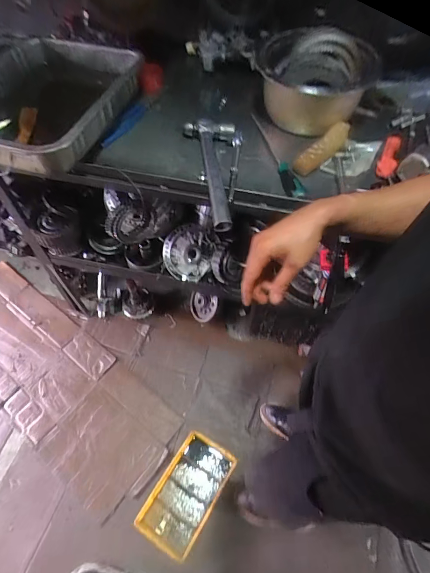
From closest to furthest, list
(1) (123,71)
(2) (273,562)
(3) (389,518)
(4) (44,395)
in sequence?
(3) (389,518)
(1) (123,71)
(2) (273,562)
(4) (44,395)

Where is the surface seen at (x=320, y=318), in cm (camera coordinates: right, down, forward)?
(39.7, 12.0, 130.3)

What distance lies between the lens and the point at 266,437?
1.347 meters

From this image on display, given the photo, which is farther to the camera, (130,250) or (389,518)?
(130,250)

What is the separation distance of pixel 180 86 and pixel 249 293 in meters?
1.027

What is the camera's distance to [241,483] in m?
1.267

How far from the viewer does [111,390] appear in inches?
54.74

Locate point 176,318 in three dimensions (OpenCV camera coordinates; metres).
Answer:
(-0.171, 0.144, 1.561)

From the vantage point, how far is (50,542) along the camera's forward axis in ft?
3.802

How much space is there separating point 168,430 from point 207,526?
34.8 cm

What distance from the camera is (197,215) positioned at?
3.612 ft

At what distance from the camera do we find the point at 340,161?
876 mm

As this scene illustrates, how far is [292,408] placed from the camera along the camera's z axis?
1381 millimetres

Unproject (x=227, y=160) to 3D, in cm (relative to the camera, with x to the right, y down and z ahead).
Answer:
(3.3, -32.7, 89.7)

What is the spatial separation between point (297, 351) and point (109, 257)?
0.882 meters

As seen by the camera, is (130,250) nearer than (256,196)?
No

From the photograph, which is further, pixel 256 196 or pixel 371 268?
pixel 371 268

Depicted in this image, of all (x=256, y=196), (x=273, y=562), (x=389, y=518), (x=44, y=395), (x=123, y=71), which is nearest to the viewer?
(x=389, y=518)

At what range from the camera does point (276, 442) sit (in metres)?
1.344

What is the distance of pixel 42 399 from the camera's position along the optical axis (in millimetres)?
1373

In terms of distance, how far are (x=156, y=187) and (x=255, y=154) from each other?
265mm

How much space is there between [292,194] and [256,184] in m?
0.092

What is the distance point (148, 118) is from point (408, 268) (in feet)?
2.645
